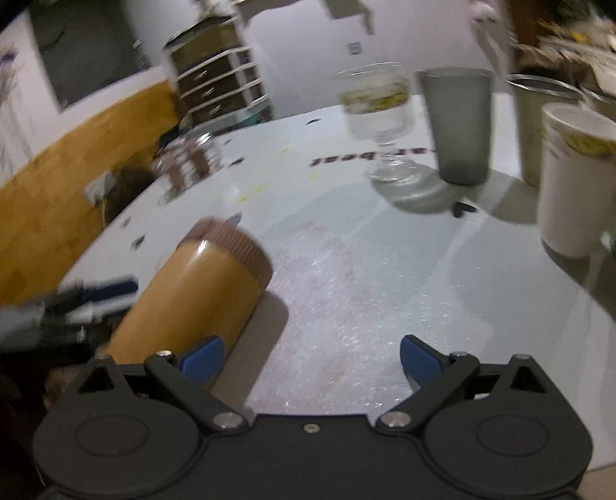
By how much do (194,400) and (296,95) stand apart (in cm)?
139.1

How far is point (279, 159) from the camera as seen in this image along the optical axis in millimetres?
443

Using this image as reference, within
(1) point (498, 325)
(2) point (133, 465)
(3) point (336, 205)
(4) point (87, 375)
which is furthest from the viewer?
(3) point (336, 205)

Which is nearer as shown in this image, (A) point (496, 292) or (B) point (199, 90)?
(A) point (496, 292)

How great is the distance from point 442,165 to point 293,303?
20.1cm

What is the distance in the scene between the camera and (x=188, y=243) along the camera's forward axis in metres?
0.173

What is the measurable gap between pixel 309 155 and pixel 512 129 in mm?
325

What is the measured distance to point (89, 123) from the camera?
2.777ft

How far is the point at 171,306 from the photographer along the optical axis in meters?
0.147

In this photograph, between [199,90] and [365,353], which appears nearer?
[365,353]

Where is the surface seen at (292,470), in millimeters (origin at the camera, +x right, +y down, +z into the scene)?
(-4, 37, 43)

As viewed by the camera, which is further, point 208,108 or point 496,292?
point 208,108

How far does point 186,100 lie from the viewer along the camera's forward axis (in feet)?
3.527

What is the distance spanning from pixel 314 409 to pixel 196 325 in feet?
0.266

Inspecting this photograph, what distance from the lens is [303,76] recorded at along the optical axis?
1091mm

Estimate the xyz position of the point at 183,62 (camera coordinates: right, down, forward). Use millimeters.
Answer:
(-604, -945, 967)

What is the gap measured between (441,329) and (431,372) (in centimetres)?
6.5

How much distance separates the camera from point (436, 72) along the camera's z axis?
0.216 metres

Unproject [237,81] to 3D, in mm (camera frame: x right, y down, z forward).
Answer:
(-321, -775, 981)

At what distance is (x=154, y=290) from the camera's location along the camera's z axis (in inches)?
6.01

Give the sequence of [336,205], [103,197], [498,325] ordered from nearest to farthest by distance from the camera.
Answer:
1. [498,325]
2. [336,205]
3. [103,197]

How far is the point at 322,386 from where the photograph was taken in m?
0.155

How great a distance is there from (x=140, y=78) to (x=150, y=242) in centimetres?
134.4
